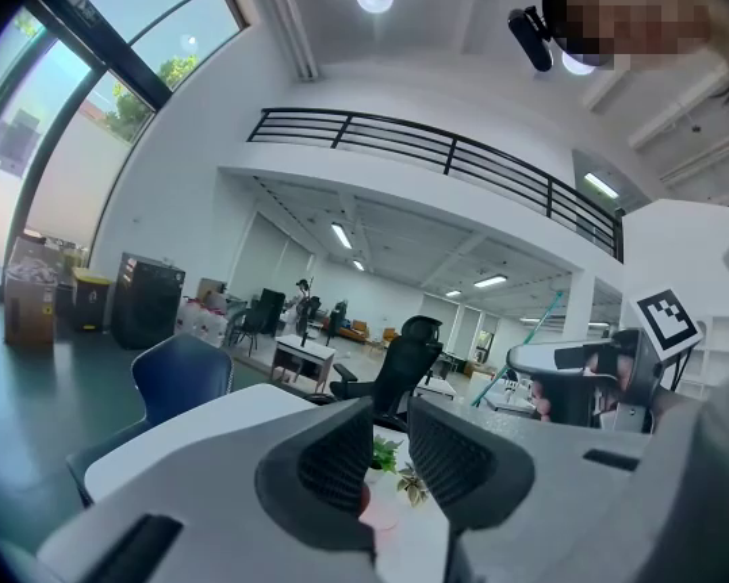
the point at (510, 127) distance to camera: 84.6 in
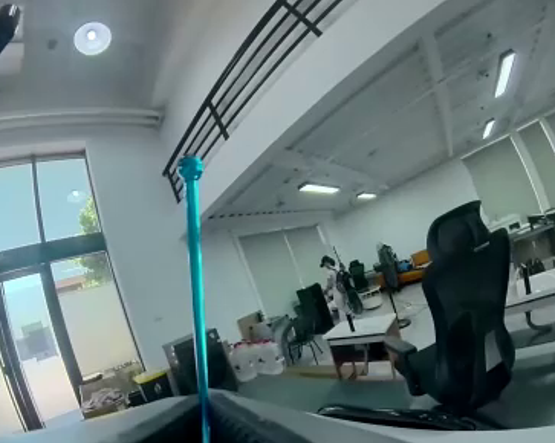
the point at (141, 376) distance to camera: 79.6 in
